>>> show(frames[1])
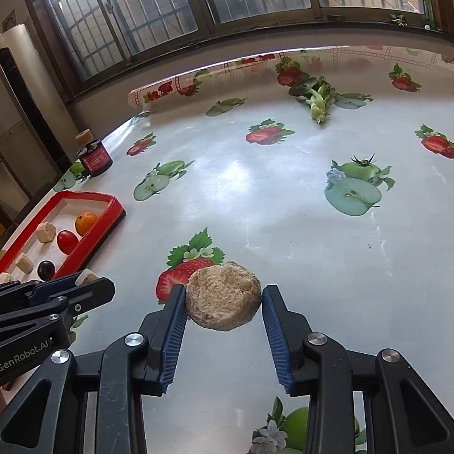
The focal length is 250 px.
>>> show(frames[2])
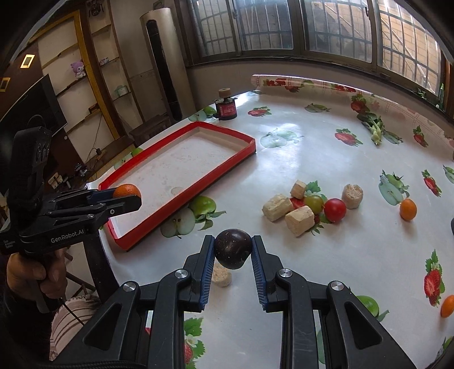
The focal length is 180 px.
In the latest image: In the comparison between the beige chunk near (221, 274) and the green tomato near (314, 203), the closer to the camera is the beige chunk.
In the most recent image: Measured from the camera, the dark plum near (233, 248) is 4.3 inches away.
